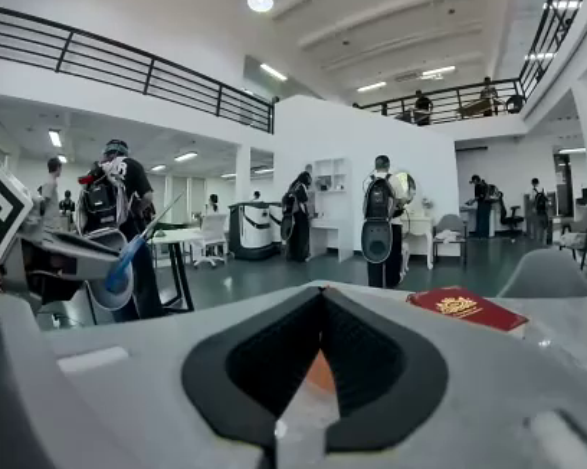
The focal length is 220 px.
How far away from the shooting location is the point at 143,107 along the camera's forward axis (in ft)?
9.68

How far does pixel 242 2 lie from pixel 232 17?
67.9cm

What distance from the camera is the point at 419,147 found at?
3.04 metres

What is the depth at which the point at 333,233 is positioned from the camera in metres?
4.40

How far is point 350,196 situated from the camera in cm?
392.9

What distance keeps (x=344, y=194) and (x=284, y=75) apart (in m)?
4.56

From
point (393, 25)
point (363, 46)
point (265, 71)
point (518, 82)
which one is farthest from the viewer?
point (265, 71)

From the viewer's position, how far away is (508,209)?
3.83 meters

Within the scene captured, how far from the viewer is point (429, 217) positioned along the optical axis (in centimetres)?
289.4

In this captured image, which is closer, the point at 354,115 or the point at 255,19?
the point at 354,115

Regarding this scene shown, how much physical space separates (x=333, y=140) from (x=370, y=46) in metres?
4.38

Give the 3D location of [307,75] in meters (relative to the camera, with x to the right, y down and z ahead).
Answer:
(0.318, -5.134, 5.844)

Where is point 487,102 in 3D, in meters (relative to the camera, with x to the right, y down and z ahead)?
(4.519, -2.868, 3.226)

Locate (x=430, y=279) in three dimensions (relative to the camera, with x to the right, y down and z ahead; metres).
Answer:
(1.739, 0.662, 2.525)

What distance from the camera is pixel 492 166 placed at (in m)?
3.80

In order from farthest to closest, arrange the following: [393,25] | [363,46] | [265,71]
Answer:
[265,71], [363,46], [393,25]

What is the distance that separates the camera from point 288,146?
4.68 metres

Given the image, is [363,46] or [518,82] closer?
[518,82]

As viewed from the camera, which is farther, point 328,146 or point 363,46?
point 363,46

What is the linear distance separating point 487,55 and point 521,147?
3407 mm

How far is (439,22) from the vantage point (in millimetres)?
3294

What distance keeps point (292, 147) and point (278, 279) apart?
9.841ft

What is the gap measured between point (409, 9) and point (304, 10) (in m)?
2.92
